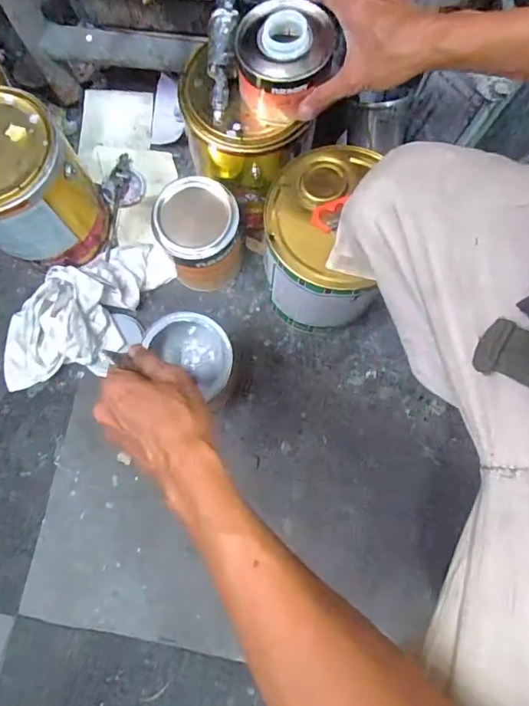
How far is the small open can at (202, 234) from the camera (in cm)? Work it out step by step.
Opposite edges: (196, 175), (196, 291)
Physical size: about 15.5 cm
Size in the image = 291 - 175 = 116 px
Focal length: about 480 px
Depth = focal length * physical size / size in the image = 480 * 15.5 / 116 = 64.1 cm
